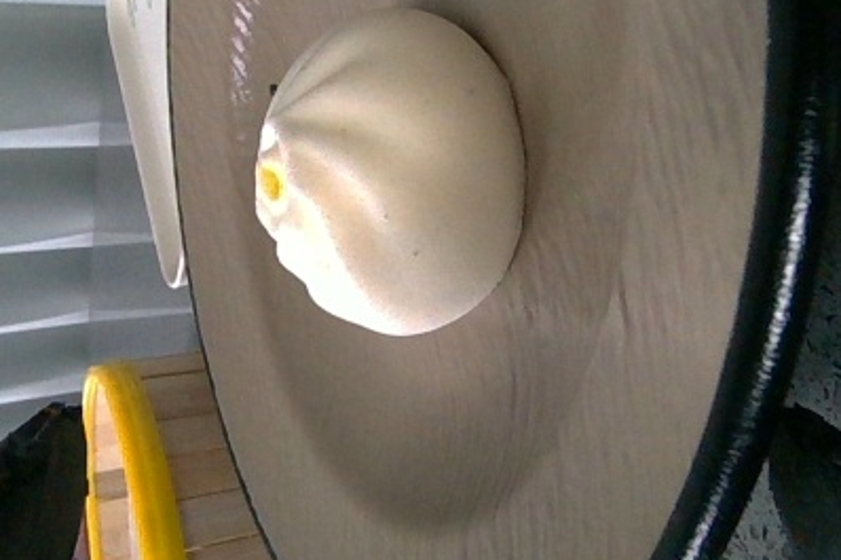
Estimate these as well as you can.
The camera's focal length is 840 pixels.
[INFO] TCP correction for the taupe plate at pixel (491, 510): 2 centimeters right, 3 centimeters down.
